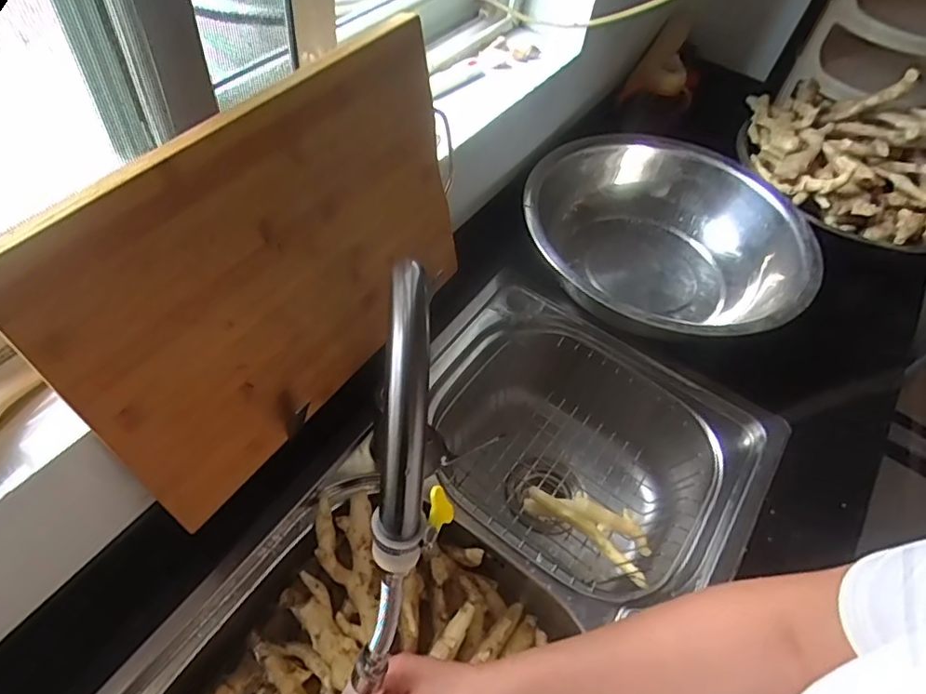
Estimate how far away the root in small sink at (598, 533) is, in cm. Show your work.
Opposite edges: (524, 497), (645, 577)
Real size ≈ 17.9 cm
Size in the image = √((645 − 524)² + (577 − 497)²) = 145 px
Focal length ≈ 580 px
Distance = focal length × real size / size in the image = 580 × 17.9 / 145 = 71.6 cm
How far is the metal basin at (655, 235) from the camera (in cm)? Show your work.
Opposite edges: (529, 233), (814, 233)
Real size ≈ 40.2 cm
Size in the image = 814 − 529 = 285 px
Distance = focal length × real size / size in the image = 580 × 40.2 / 285 = 81.8 cm
